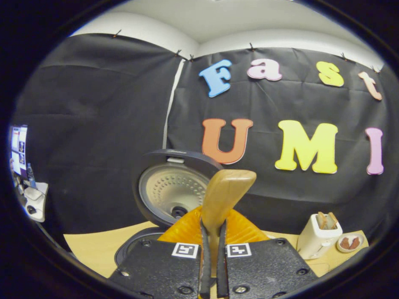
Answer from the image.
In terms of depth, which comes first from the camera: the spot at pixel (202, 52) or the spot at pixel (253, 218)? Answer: The spot at pixel (253, 218).
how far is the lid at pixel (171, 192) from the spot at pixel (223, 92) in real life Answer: Approximately 78.2 centimetres.
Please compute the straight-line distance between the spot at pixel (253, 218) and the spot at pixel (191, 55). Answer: Approximately 152.3 centimetres.
